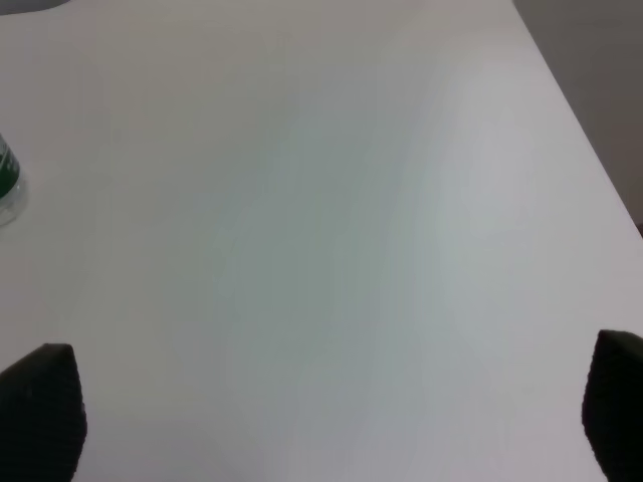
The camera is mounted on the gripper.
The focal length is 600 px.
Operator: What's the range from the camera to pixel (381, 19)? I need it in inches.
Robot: 21.9 inches
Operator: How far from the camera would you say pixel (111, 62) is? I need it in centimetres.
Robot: 51.6 centimetres
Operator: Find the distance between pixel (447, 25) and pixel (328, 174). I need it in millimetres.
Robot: 215 millimetres
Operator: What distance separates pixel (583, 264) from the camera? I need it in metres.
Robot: 0.387 metres
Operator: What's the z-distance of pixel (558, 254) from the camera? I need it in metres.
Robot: 0.392 metres
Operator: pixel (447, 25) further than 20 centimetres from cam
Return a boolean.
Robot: true
